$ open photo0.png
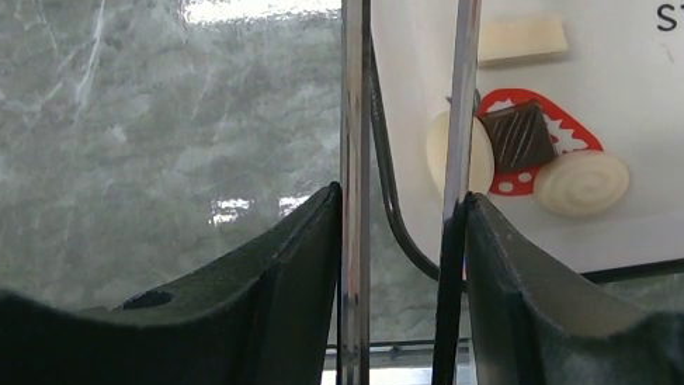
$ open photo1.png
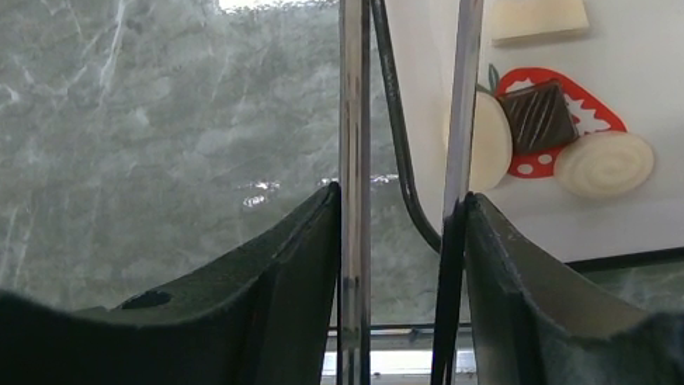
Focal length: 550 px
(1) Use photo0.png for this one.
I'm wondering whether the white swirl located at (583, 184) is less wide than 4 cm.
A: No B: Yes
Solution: B
